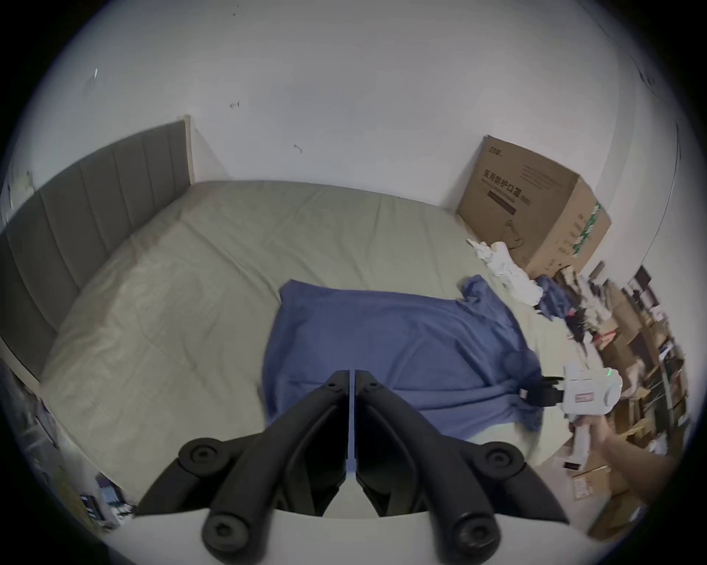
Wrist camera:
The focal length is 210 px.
Comparing how far pixel x=315, y=138 and pixel x=474, y=364 are from the camera, the nearer is pixel x=474, y=364.
Looking through the camera, pixel x=342, y=301 is about seventeen inches away.
Of pixel x=379, y=275 and pixel x=314, y=308, the camera is closer to pixel x=314, y=308.
The camera depth at pixel x=275, y=363 is twelve inches.
The camera depth at pixel x=241, y=246 is twenty inches.
Measured in 3D, the distance from pixel x=379, y=275 to pixel x=474, y=364 is twelve inches.
